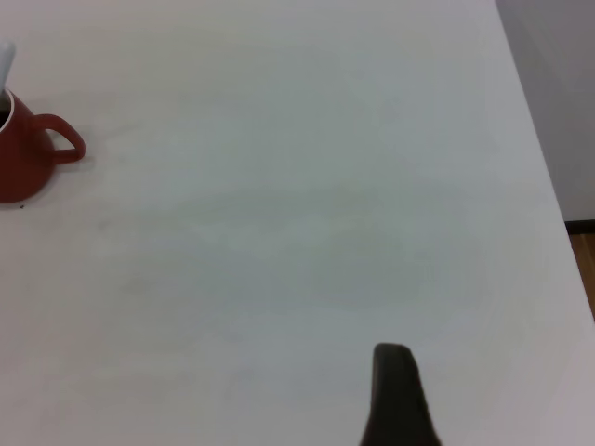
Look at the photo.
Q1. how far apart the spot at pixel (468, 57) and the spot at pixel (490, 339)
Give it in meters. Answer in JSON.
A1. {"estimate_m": 0.277}

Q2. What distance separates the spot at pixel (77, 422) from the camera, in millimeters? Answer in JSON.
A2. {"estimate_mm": 391}

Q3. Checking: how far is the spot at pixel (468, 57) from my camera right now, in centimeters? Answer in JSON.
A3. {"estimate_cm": 54.3}

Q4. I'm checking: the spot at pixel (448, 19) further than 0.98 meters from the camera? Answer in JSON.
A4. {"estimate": false}

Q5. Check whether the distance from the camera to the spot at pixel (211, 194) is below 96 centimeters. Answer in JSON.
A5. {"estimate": true}

